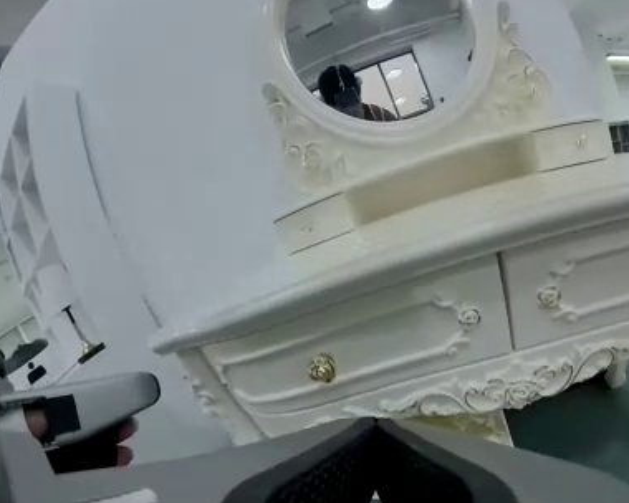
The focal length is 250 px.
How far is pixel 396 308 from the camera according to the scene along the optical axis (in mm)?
221

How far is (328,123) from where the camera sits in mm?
548

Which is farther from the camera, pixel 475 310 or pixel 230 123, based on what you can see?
pixel 230 123

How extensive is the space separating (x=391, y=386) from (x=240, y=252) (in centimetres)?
60.0

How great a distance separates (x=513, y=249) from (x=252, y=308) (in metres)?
0.246

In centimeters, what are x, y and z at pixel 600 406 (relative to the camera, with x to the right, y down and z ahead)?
(85.3, 45.3, 35.0)

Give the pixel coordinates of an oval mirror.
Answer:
(374, 12)

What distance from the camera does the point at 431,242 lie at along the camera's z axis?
7.20 inches

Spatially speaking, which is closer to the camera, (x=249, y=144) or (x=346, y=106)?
(x=346, y=106)

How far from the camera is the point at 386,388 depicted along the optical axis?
242mm

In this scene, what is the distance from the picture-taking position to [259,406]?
294 mm

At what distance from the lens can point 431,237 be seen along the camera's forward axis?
7.34 inches

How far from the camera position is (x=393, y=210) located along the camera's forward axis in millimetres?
491

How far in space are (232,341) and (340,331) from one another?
0.124 metres

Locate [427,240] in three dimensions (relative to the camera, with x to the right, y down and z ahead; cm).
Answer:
(8.9, -1.1, 18.6)

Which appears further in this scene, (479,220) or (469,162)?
(469,162)

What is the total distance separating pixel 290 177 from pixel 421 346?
20.11 inches

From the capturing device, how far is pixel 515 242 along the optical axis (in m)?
0.160
